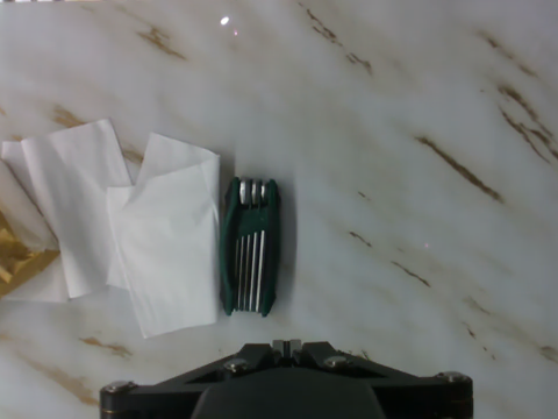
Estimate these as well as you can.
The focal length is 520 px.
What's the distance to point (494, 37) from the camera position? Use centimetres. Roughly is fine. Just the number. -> 42
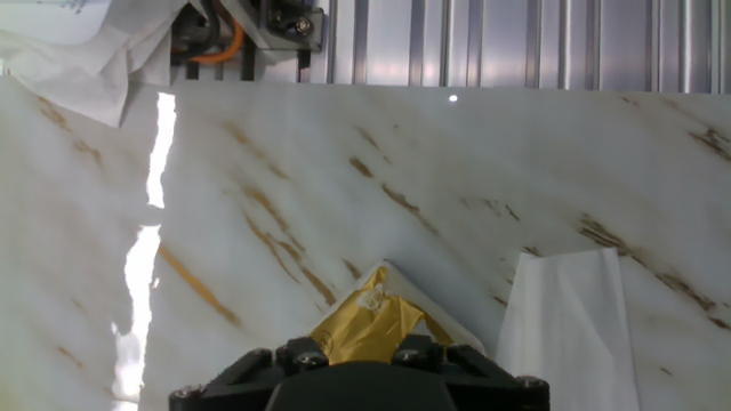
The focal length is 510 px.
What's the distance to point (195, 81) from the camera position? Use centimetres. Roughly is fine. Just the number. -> 37
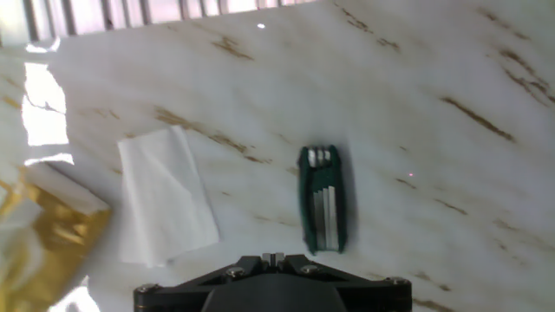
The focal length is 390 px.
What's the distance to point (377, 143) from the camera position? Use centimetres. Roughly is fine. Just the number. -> 42
